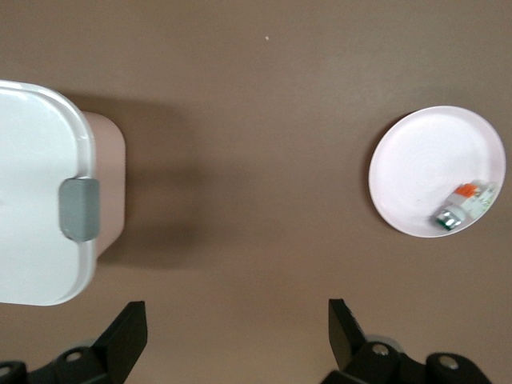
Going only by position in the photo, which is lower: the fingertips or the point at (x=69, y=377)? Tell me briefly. In the photo, the point at (x=69, y=377) appears lower than the fingertips.
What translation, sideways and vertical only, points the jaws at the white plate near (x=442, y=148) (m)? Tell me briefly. Approximately 0.275 meters right and 0.091 meters up.
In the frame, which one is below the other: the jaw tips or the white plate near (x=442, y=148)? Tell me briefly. In the frame, the jaw tips are below the white plate near (x=442, y=148).
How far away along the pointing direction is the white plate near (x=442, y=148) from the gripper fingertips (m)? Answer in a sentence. It's 0.282 meters.
